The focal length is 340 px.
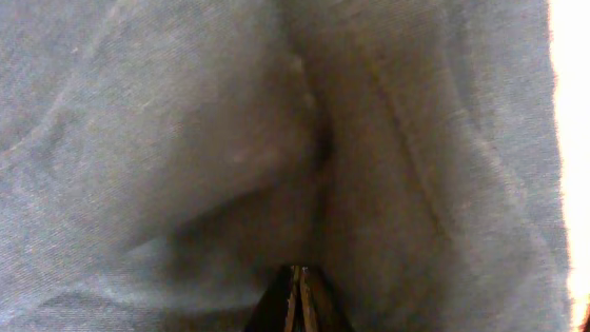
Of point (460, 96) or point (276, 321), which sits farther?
point (460, 96)

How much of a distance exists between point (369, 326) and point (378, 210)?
3.6cm

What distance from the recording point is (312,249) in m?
0.10

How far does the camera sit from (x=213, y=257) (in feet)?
0.32

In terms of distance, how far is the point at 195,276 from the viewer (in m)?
0.10

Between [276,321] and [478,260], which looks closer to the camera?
[276,321]

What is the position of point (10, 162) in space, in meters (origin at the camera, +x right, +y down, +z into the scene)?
(-0.078, -0.001, 0.093)

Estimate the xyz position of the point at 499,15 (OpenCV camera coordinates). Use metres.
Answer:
(0.050, -0.037, 0.081)

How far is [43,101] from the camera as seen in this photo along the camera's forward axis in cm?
8.9

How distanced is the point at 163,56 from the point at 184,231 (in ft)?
0.15

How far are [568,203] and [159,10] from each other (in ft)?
0.39

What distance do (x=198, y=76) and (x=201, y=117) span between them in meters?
0.01

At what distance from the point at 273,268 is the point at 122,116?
5.8 centimetres

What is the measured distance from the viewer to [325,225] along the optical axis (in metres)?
0.10

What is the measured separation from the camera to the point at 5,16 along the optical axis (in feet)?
0.28

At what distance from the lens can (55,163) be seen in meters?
0.09

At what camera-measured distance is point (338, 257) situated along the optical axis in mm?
96

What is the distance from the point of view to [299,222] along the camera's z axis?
95 mm

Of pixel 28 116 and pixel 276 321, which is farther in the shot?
pixel 28 116

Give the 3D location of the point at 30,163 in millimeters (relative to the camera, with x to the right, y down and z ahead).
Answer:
(-72, -1, 93)
